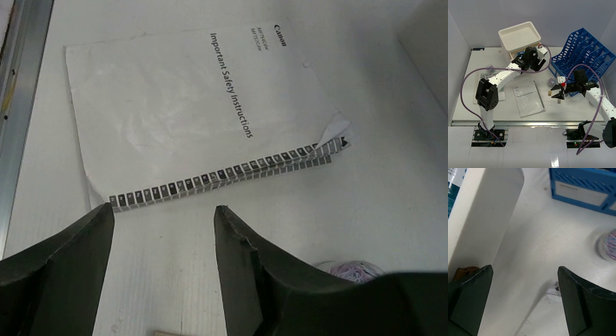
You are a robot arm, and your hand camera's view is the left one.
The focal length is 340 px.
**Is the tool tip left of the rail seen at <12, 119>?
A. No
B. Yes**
A

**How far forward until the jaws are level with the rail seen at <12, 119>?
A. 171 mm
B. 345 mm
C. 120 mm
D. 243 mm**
A

